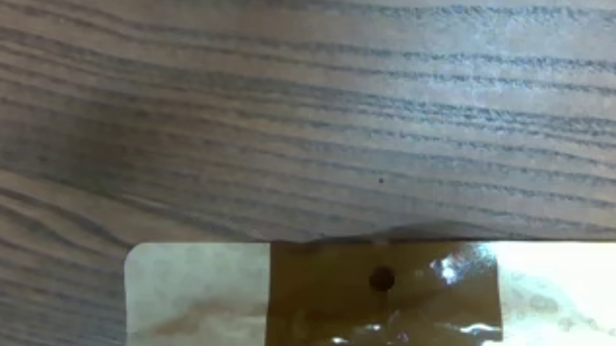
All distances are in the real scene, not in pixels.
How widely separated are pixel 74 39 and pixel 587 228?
6.41 inches

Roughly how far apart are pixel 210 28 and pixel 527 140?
99 millimetres

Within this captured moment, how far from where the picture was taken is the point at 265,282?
0.20 meters

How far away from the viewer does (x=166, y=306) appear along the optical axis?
0.655ft

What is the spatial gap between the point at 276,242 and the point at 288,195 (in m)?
0.01

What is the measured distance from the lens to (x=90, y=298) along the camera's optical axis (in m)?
0.20

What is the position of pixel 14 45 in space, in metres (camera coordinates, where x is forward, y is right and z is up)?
(0.188, -0.082, 0.036)

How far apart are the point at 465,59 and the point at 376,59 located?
0.086ft

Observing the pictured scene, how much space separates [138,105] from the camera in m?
0.19

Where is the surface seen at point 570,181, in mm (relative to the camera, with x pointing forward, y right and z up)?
(188, 81, -3)

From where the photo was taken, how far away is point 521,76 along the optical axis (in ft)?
0.60

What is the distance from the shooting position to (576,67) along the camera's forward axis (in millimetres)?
182

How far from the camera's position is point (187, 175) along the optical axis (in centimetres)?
19.3

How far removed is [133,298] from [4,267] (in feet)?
0.13

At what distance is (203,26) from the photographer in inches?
7.27

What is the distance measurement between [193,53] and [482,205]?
97 millimetres

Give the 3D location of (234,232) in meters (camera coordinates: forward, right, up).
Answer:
(0.195, -0.022, -0.018)

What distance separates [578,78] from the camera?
18.2 centimetres
